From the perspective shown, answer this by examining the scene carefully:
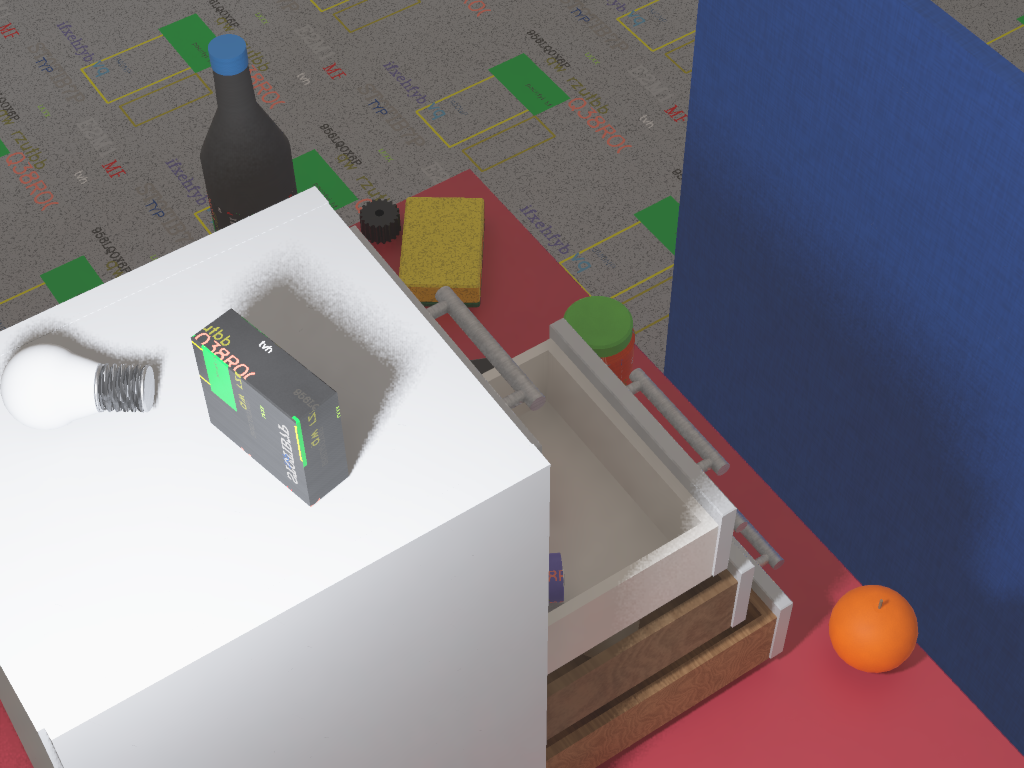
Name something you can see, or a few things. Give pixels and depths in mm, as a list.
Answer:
- bulb [70,387]: 906 mm
- box [271,406]: 856 mm

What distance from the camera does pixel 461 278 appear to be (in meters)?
1.603

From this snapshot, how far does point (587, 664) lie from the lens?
1195 mm

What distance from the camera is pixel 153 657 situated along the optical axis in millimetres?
848

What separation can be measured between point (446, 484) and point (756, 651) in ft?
1.682

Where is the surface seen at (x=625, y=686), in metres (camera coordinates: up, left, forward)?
(-0.213, -0.080, 1.244)

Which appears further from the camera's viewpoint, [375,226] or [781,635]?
[375,226]

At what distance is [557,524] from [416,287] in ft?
1.425

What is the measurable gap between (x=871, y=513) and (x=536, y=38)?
113.9 centimetres

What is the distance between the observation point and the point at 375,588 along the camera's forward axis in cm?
89.9

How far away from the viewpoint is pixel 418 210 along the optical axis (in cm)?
165.6

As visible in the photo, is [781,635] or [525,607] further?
[781,635]

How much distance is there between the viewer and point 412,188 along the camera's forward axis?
101.89 inches

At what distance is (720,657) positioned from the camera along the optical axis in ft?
4.305

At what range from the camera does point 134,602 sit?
2.846 feet

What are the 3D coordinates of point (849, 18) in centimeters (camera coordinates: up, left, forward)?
(32.8, -30.3, 158.5)

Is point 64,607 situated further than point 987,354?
No

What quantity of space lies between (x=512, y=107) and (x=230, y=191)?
1.275m
